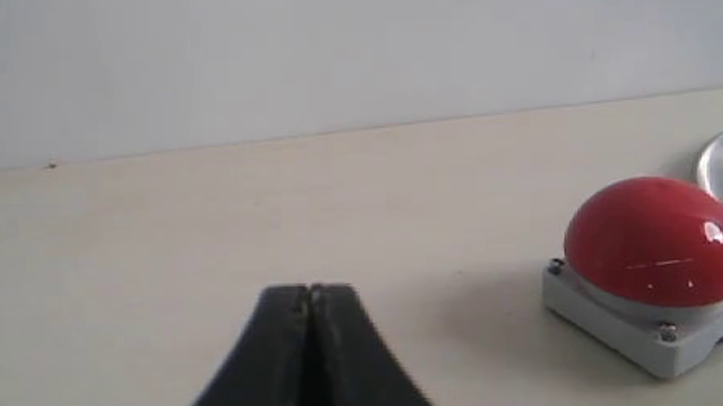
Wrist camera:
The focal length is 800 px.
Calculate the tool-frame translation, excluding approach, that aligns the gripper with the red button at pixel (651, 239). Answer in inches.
6.7 right, then 4.7 down
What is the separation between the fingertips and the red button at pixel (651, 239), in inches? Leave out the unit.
13.0
